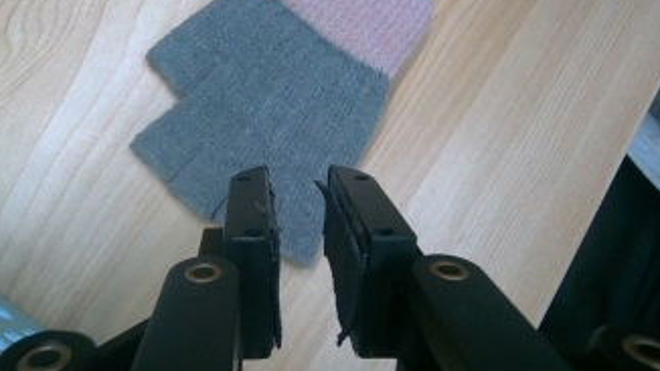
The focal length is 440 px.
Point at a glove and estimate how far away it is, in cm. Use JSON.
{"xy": [280, 63], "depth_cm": 20.5}
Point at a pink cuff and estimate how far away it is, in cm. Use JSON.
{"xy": [363, 5], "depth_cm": 22.2}
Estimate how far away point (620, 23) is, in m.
0.241
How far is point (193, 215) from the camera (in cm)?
19.6
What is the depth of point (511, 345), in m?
0.058
